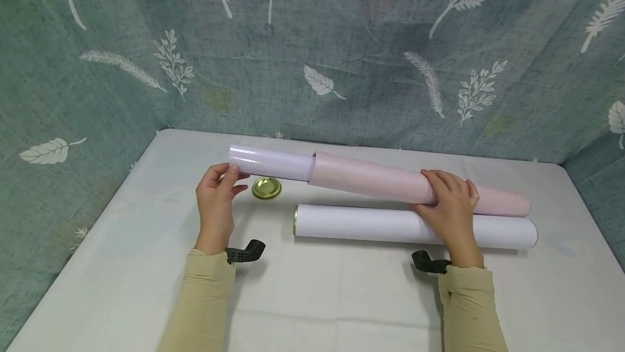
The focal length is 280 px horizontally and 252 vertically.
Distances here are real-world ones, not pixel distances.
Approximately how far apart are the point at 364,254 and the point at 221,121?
0.477 m

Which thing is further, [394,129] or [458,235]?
[394,129]

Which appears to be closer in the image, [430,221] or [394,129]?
[430,221]

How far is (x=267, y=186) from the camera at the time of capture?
593 mm

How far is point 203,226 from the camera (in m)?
0.426

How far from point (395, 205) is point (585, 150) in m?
0.512

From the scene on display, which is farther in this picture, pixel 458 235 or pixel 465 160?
pixel 465 160

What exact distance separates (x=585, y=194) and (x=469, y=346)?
1.641 feet

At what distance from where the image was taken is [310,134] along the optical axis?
2.203ft

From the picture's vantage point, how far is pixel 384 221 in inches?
19.31

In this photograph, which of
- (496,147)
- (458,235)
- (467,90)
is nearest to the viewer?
(458,235)

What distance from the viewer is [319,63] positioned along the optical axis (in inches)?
21.84

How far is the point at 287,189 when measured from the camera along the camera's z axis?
1.953 ft

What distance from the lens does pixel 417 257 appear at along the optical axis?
0.460 m

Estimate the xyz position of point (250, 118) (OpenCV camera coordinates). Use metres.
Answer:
(-0.148, -0.153, 0.674)

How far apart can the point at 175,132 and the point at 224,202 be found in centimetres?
39.0

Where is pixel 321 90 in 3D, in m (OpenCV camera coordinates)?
(0.019, -0.199, 0.588)

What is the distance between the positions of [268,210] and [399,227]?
261 mm

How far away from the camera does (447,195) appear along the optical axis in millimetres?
454

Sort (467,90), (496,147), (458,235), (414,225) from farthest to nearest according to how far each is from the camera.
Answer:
(496,147), (467,90), (414,225), (458,235)

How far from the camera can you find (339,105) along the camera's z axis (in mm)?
612

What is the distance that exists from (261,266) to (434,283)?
12.06 inches

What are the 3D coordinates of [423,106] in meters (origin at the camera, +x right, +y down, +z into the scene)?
(0.246, -0.171, 0.610)
